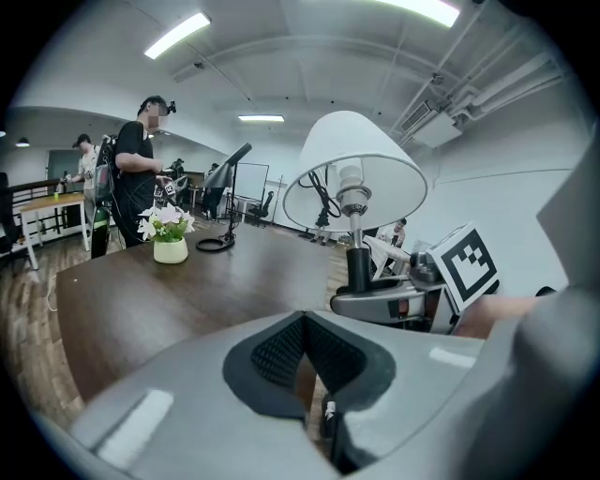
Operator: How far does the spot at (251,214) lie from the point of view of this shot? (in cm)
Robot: approx. 387.8 centimetres
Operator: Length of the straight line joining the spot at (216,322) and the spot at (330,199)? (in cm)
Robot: approx. 35.8 centimetres
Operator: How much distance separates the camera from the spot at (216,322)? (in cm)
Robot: approx. 25.9 centimetres
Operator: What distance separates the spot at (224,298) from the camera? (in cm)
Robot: approx. 33.4 centimetres
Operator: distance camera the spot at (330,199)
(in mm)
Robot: approx. 269 millimetres
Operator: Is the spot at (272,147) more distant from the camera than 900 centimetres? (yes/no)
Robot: no
